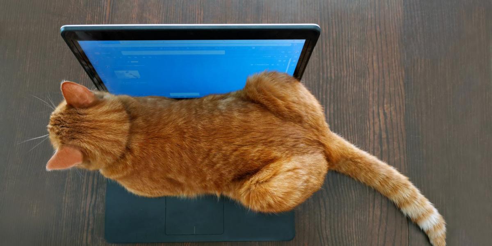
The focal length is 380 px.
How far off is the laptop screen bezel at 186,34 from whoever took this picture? 484 mm.
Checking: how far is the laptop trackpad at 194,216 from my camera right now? 718 mm.
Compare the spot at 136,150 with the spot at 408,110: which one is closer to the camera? The spot at 136,150.
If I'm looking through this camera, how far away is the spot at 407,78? 797 mm.
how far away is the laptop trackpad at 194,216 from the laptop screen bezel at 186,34 371 mm.
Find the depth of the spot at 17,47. 782 mm.
